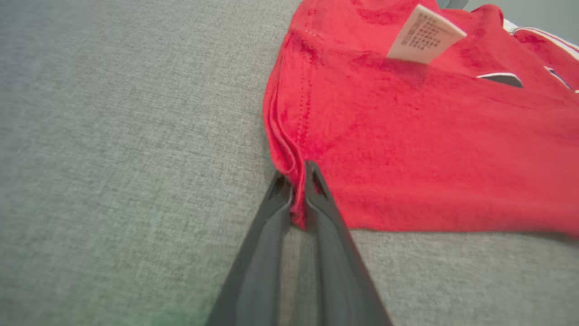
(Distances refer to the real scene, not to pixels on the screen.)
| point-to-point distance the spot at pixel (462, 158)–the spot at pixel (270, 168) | 97 millimetres. |
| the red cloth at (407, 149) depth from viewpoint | 108 millimetres. |
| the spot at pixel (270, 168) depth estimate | 96 millimetres. |
